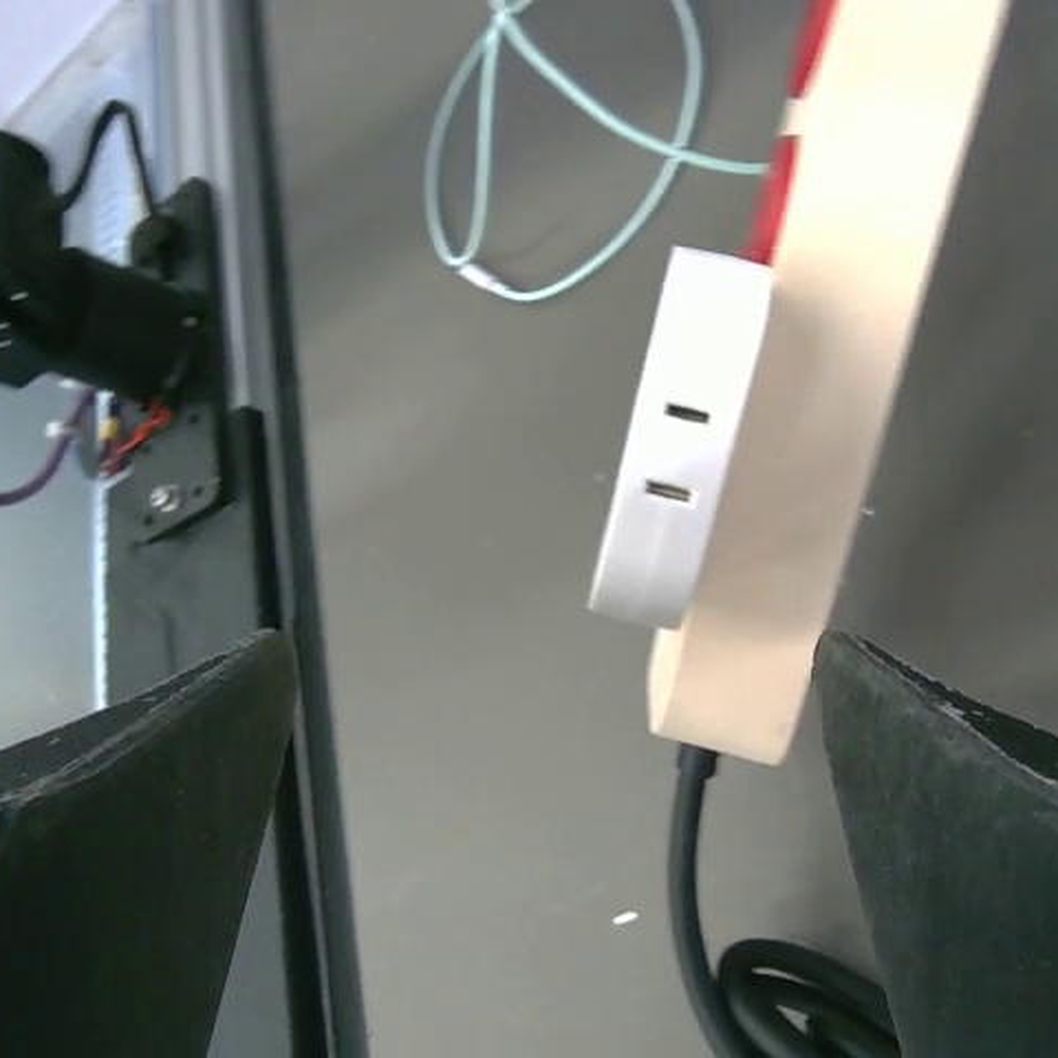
If the photo were flipped upside down, which of the white adapter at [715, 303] or the beige socket strip would end up nearer the top edge?
1: the white adapter 2: the beige socket strip
1

If the box drawn around the white adapter is expanded until it covers the beige socket strip too, which vertical edge of the box stays where it was, the left or right one?
1: right 2: left
2

Turn the photo upside down with a half-turn. Is the beige socket strip then to the left or right of the white adapter?
1: right 2: left
2

